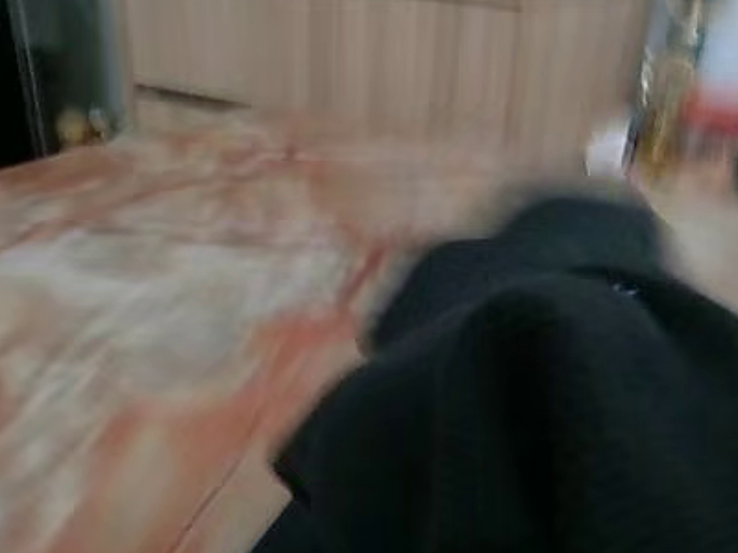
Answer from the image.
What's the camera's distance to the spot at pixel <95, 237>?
~19.1 in.
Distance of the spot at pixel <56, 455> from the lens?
~11.5 in.
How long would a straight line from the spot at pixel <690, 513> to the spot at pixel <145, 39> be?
~40.0 in.
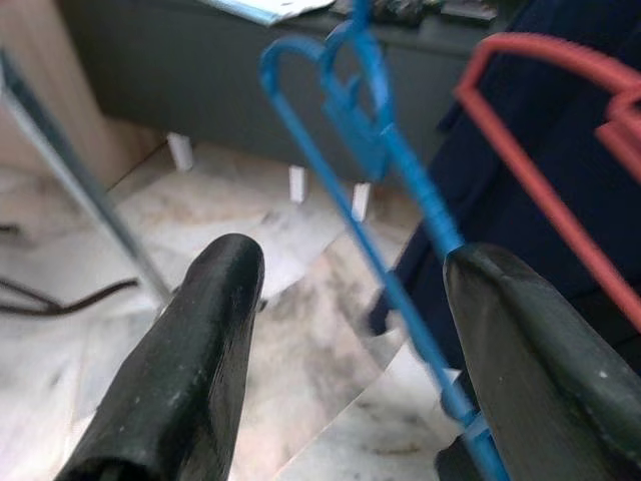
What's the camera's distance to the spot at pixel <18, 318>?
~36.1 in.
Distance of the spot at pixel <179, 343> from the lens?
~2.4 in.
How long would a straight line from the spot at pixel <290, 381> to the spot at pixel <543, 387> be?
~33.3 in.
